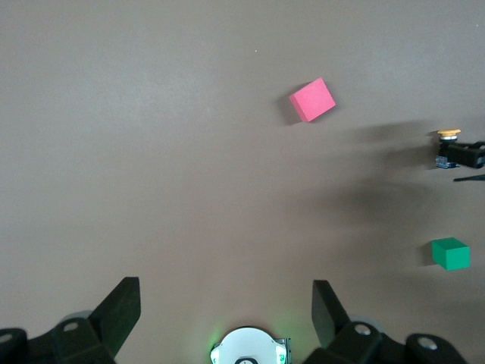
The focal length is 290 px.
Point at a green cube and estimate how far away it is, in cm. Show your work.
Position in the image: (450, 252)
Edge pixels: (450, 237), (450, 269)
Size in the image = 269 − 237 = 32 px
Physical size ≈ 7.2 cm
Depth = focal length × physical size / size in the image = 290 × 7.2 / 32 = 65.2 cm
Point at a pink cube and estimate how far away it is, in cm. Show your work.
Position in the image: (312, 100)
Edge pixels: (297, 110), (328, 90)
Size in the image = √((328 − 297)² + (110 − 90)²) = 37 px
Physical size ≈ 6.7 cm
Depth = focal length × physical size / size in the image = 290 × 6.7 / 37 = 52.5 cm
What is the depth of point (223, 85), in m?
0.60
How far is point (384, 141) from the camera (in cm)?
62.0
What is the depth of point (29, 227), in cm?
66.6
